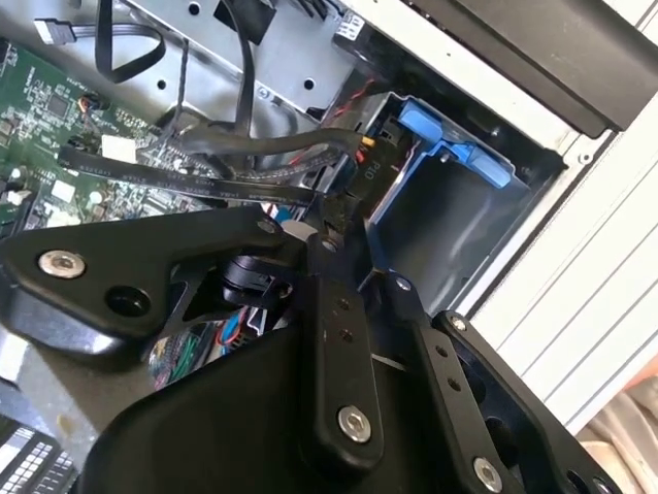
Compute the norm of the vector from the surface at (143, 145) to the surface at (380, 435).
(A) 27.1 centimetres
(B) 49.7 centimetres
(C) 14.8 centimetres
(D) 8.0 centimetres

(A) 27.1 centimetres

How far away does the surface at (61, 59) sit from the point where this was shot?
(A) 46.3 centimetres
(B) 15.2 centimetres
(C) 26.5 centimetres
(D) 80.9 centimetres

(C) 26.5 centimetres

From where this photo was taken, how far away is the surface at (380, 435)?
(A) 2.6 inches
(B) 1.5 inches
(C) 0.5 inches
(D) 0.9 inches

(A) 2.6 inches

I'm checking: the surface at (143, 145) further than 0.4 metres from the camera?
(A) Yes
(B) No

(B) No

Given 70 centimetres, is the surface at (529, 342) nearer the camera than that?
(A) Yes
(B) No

(A) Yes

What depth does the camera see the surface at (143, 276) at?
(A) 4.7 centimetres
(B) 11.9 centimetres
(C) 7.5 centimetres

(C) 7.5 centimetres

